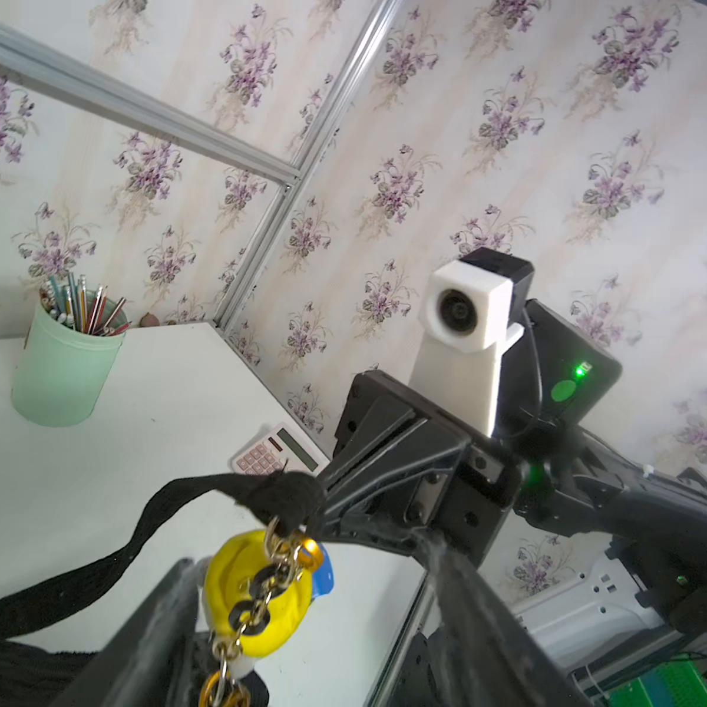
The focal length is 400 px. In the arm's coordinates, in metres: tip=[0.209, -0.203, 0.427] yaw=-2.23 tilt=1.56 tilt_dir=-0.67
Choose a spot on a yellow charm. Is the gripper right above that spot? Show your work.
Yellow charm: at (287, 615)
Spot straight below the gripper: below the image
Error right in the image ~ 0.021 m
Error up in the image ~ 0.022 m
Image right, in the arm's axes = (cos(yaw), sin(yaw)) = (cos(-2.23), sin(-2.23)) = (-0.612, -0.790)
Image up, in the arm's axes = (-sin(yaw), cos(yaw)) = (0.790, -0.612)
Move = error right * image right + error up * image up = 0.021 * (-0.612, -0.790) + 0.022 * (0.790, -0.612) = (0.005, -0.030) m
New position = tip + move = (0.209, -0.203) + (0.005, -0.030) = (0.214, -0.233) m
Distance to move = sqrt(0.005**2 + (-0.030)**2) = 0.030 m
Lined up (within 0.02 m)? 0.030 >= 0.02, so no
